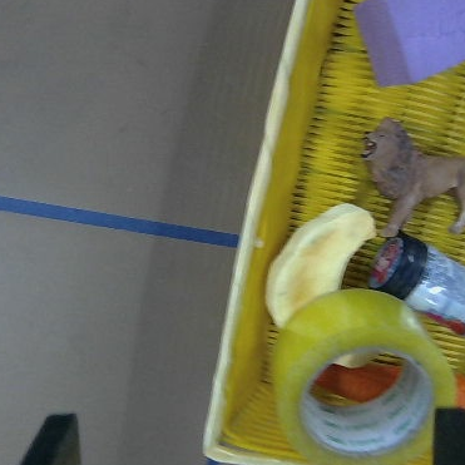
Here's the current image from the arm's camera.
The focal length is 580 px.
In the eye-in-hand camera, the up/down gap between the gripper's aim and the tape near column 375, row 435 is 111 mm down.
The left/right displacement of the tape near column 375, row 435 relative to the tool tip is 96 mm right.
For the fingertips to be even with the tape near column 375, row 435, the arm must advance 216 mm.
